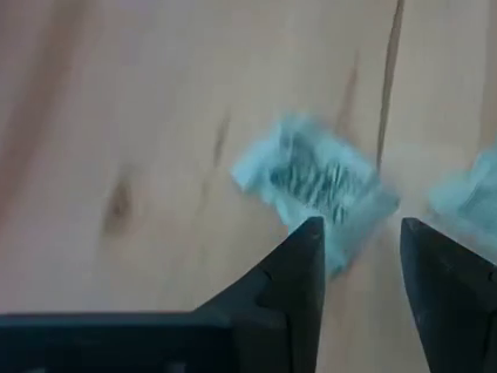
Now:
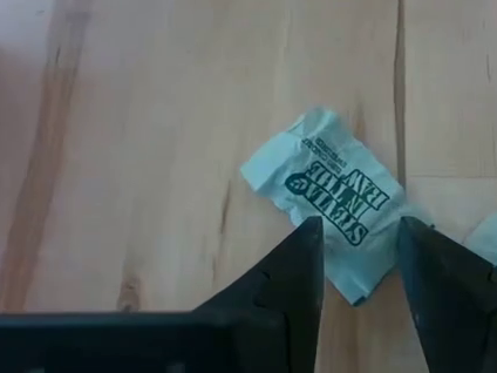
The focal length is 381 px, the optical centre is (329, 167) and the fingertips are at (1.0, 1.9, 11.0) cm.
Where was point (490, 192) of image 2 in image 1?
[455, 157]
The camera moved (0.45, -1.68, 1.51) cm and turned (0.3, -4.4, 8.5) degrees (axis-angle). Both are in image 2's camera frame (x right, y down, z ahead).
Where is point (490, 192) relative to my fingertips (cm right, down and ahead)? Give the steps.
In image 1: (455, 157)
Lens distortion: small
With the camera's turn undone = (455, 157) rotated by (-0.3, 4.4, -8.5) degrees = (485, 137)
Disparity in y = 137 - 192 = -55 px
Pixels from centre = 137 - 167 = -30 px
Depth = (focal length * move down - pixels from centre * move ahead) / disparity = (381 * (-1.68) - (-30) * 1.51) / (-55) = (-640.08 - (-45.3)) / (-55) = -594.78 / (-55) = 10.8 cm
Right of the camera = (x - centre x) * depth / focal length = (490 - 329) * 10.8 / 381 = 4.6 cm
Down from the camera = (y - centre y) * depth / focal length = (192 - 167) * 10.8 / 381 = 0.7 cm
Offset = (right, down, depth) - fingertips = (4.6, 0.7, 10.8) - (1.0, 1.9, 11.0) = (3.6, -1.2, -0.2) cm
Between the fingers? maybe
